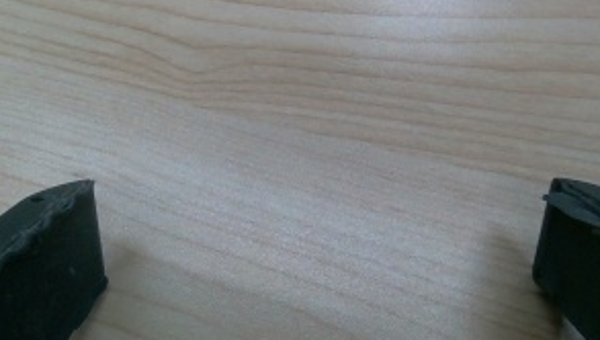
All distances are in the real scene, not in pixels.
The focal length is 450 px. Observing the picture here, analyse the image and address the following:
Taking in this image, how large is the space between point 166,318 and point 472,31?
4.37 inches

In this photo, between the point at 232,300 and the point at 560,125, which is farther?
the point at 560,125

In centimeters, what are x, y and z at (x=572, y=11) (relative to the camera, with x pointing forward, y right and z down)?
(13.3, 8.0, -4.7)

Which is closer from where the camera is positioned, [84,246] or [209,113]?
[84,246]

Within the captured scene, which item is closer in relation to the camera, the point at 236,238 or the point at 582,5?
the point at 236,238

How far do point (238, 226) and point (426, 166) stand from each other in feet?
0.156

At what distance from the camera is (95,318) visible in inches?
3.61

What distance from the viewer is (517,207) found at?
10.6 cm

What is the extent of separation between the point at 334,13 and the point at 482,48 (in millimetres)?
43

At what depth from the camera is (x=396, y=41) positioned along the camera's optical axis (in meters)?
0.127

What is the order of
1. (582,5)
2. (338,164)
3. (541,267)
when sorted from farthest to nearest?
(582,5) > (338,164) > (541,267)

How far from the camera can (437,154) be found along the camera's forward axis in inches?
4.38

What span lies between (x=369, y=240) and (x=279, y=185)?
0.080ft

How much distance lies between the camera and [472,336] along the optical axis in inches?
3.67

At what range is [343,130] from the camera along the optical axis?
113 millimetres

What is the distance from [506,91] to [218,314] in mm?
92

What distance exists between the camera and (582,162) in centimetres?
11.1

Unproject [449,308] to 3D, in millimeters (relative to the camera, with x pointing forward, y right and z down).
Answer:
(95, 31, 29)

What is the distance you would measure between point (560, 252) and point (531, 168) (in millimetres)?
36

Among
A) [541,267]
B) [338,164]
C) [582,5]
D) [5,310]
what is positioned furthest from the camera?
[582,5]

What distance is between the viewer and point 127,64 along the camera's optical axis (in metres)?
0.120

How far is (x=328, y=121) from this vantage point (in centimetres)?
11.4

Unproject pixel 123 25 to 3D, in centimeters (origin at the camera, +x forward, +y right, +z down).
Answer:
(12.6, -5.1, -4.2)
